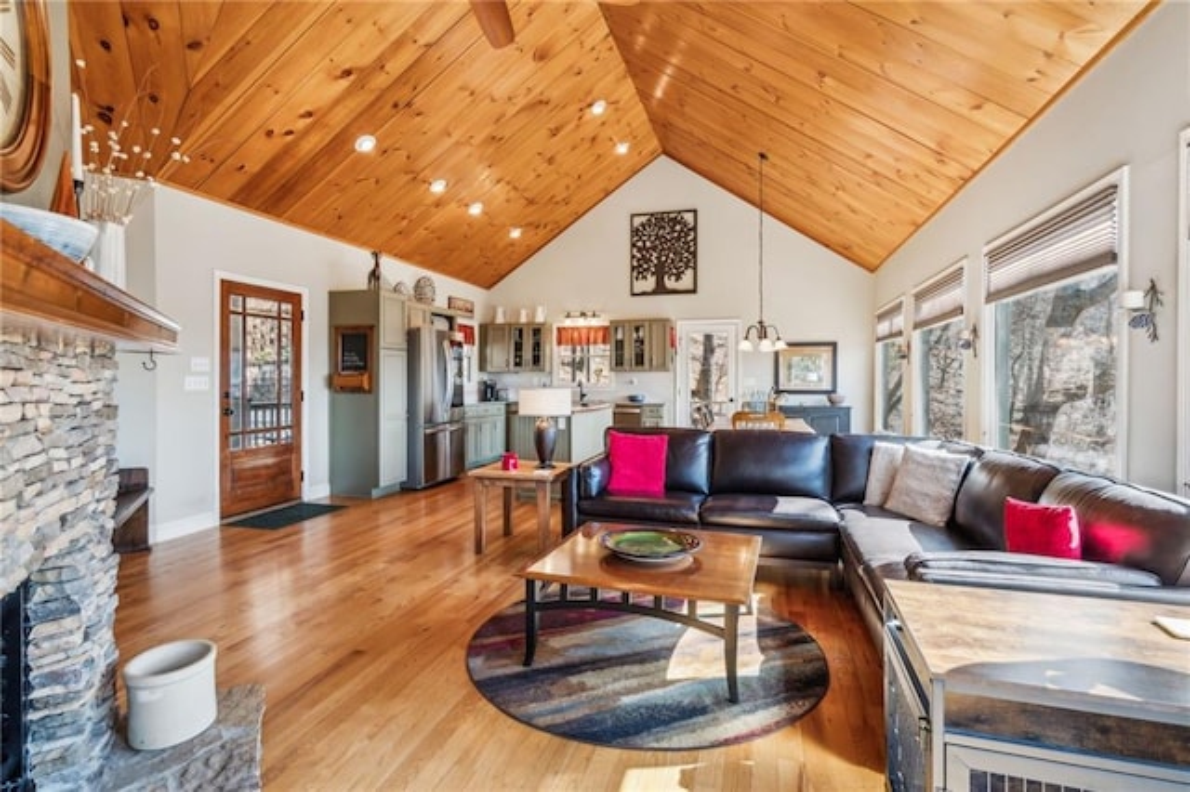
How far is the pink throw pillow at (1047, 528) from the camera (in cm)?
214.8
